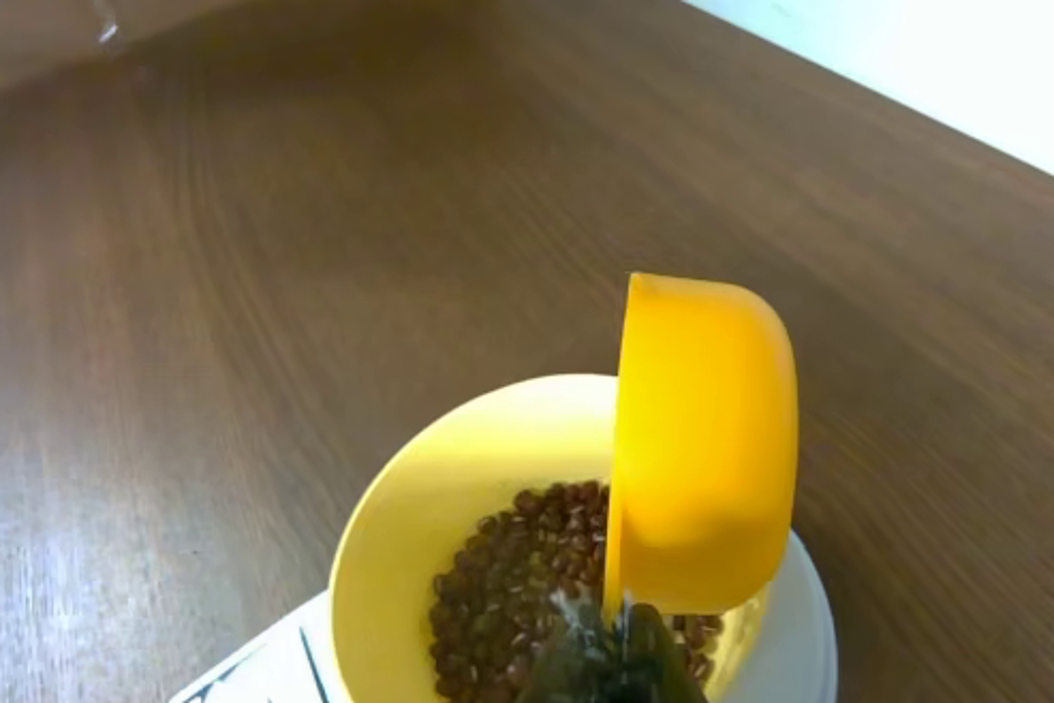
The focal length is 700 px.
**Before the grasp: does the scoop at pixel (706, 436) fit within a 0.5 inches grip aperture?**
no

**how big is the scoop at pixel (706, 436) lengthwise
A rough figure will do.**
roughly 2 inches

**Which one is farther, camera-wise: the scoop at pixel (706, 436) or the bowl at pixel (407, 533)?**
the bowl

